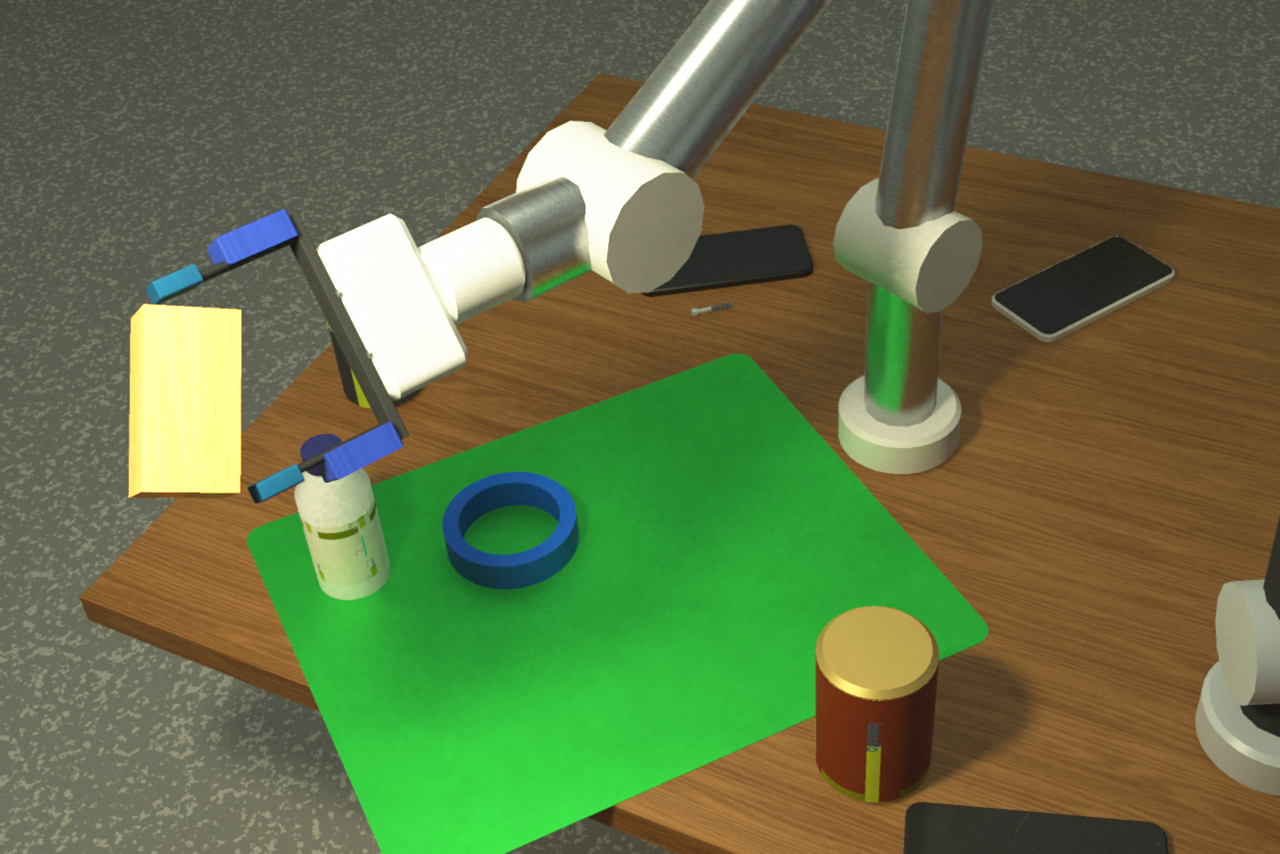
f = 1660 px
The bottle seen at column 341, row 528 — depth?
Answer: ~1.2 metres
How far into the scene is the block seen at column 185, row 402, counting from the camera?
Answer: ~0.8 metres
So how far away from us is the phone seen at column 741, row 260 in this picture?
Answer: ~1.5 metres
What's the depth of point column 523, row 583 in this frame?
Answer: ~1.2 metres
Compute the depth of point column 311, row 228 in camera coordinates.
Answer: ~2.7 metres
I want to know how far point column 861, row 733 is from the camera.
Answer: ~1.0 metres
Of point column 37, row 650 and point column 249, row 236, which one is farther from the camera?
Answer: Point column 37, row 650
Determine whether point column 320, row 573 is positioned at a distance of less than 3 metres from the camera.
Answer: Yes
